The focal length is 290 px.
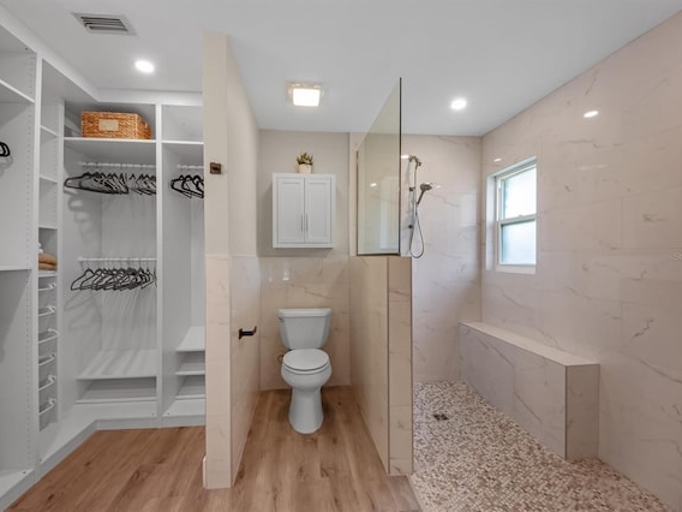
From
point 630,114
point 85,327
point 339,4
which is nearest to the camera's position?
point 339,4

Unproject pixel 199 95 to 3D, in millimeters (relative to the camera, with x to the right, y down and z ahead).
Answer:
(-1050, -1189, 2088)

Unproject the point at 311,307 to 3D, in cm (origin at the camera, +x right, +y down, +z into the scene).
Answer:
(-29, 49, 278)

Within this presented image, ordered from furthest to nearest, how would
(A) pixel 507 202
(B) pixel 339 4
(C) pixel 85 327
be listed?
(A) pixel 507 202 > (C) pixel 85 327 > (B) pixel 339 4

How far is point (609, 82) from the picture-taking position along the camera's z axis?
68.6 inches

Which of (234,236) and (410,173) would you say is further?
(410,173)

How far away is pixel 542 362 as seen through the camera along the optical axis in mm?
1952

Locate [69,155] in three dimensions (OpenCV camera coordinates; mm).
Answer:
(-2017, -743, 2055)

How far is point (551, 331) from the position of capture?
6.95 ft

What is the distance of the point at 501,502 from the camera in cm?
148

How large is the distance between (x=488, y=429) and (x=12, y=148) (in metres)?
3.45

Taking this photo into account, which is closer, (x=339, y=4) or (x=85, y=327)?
(x=339, y=4)

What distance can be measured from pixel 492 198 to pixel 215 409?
2869 millimetres

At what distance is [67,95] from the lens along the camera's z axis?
6.22ft

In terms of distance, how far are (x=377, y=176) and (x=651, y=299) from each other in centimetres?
167

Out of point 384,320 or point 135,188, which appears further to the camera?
point 135,188

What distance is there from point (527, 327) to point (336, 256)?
5.61 ft

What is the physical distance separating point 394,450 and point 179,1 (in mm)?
2554

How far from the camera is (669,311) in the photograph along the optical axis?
1466mm

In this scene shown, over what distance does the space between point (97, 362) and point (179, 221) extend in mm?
1270

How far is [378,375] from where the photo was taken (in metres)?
1.85

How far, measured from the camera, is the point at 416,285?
283 centimetres

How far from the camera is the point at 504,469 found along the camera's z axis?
1.71m
